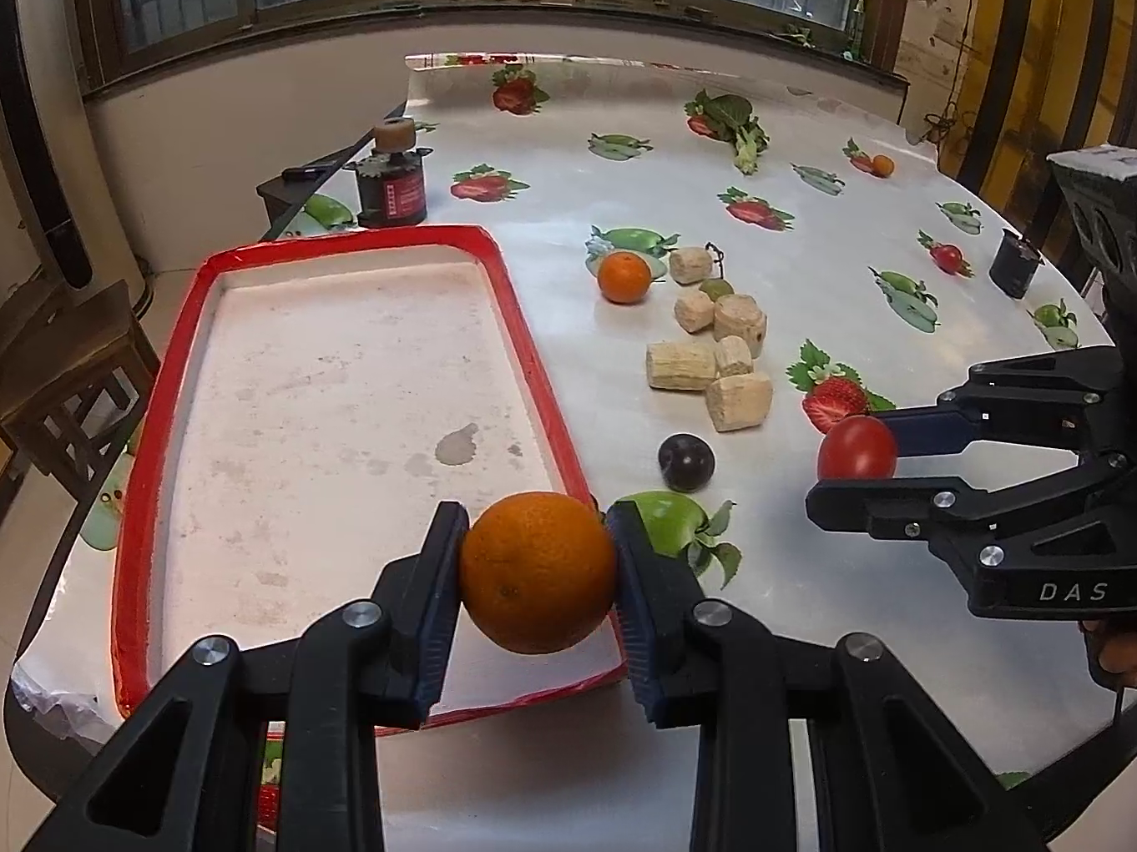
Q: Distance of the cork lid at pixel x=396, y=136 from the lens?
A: About 36.1 cm
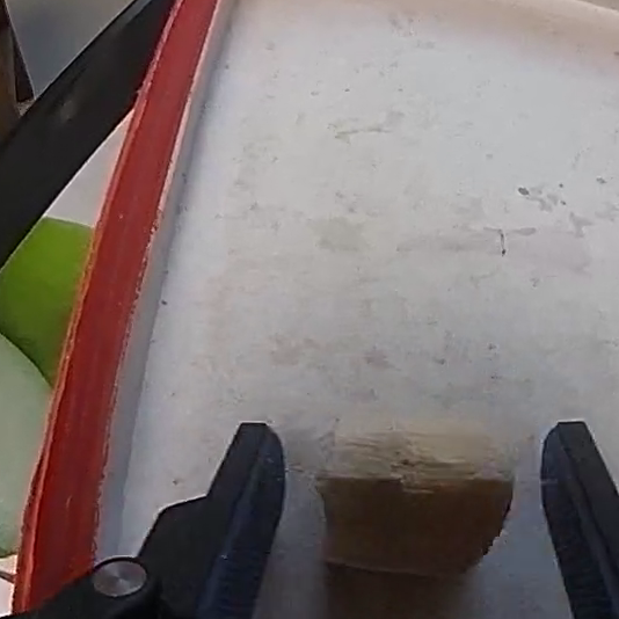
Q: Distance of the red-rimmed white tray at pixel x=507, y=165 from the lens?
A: About 18.5 cm
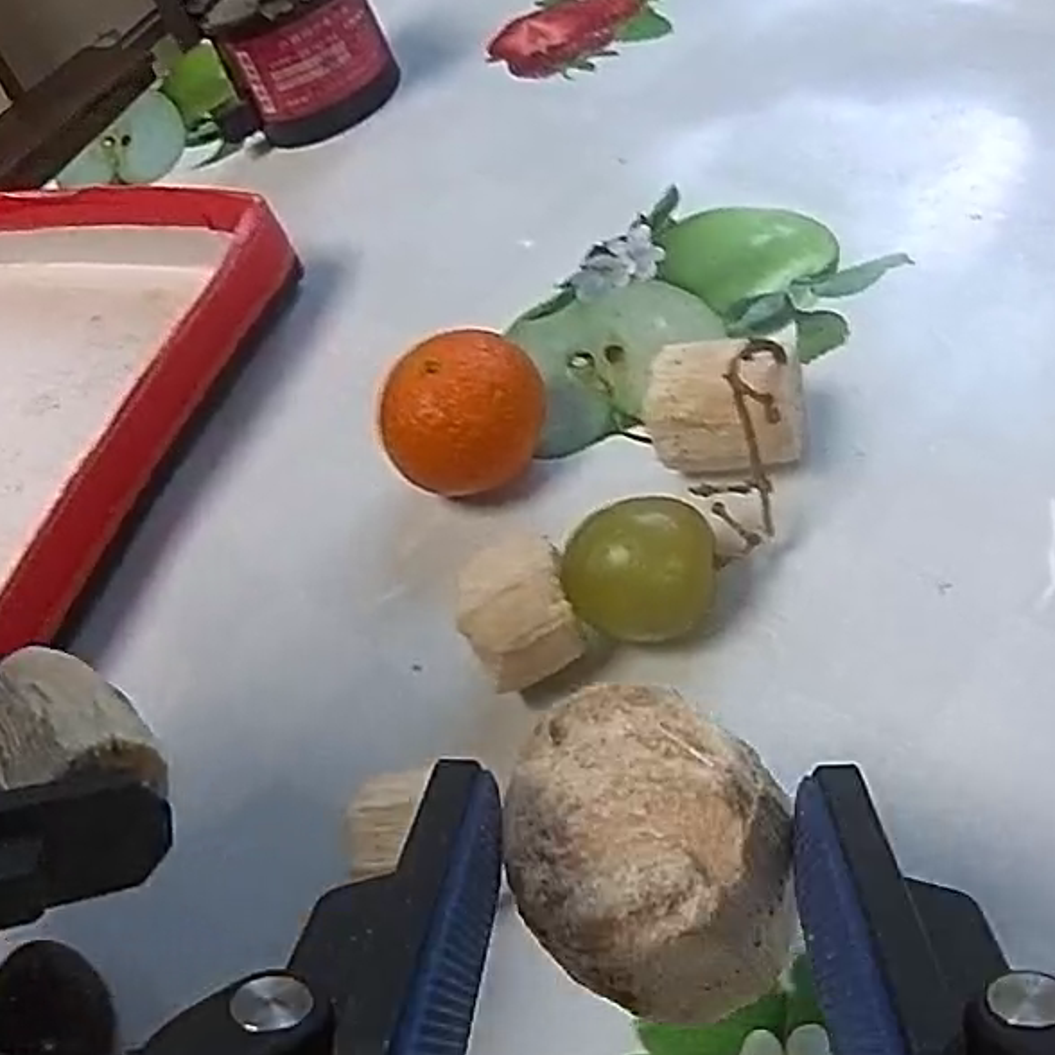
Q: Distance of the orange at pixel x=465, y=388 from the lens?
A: About 22.2 cm
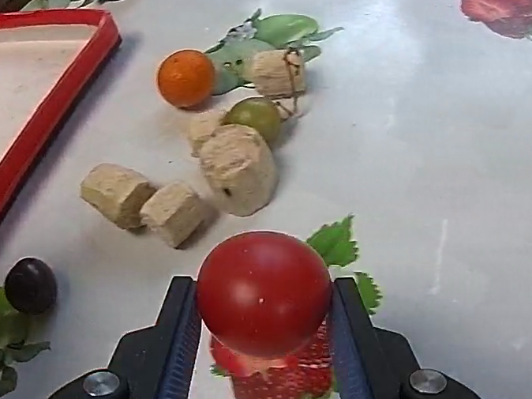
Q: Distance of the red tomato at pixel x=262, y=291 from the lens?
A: About 10.8 cm
